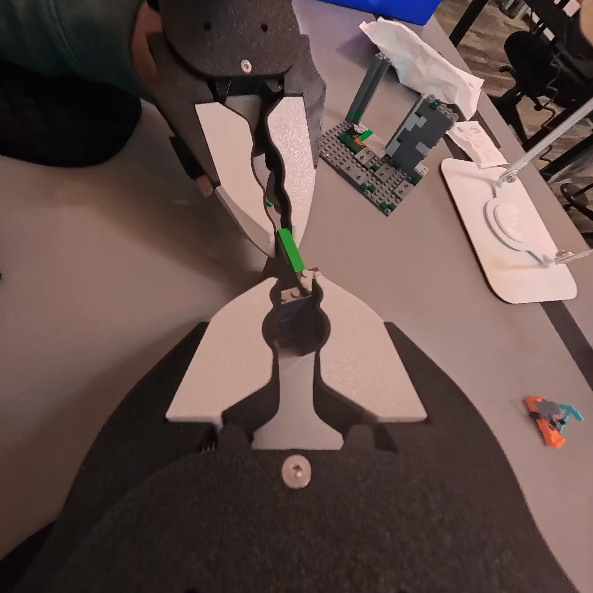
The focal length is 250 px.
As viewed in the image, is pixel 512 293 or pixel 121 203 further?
pixel 512 293

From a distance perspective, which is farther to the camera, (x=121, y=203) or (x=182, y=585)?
(x=121, y=203)

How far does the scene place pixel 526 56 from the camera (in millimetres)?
1522

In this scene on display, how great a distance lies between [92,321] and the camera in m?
0.174

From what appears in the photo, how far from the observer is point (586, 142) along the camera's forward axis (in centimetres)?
130.3

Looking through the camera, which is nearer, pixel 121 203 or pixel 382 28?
pixel 121 203

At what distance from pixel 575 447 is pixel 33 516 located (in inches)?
17.58

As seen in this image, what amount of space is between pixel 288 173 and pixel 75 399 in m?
0.195

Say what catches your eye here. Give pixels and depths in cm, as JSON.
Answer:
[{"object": "green-topped wall", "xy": [290, 253], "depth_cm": 15.9}, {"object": "dark grey wall", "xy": [295, 308], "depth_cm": 16.3}]

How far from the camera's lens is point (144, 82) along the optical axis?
0.166m

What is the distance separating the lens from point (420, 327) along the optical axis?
252 mm

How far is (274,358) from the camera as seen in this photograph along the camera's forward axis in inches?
3.16

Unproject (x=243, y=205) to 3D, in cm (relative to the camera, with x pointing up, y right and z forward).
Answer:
(5.5, -3.2, 15.0)

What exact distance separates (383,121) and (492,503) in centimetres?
44.0

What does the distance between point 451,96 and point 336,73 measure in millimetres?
179

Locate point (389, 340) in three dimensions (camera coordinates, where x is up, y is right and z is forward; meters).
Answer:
(-0.015, 0.032, 0.087)

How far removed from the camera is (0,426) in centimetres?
14.3

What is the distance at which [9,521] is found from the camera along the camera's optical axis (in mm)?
131
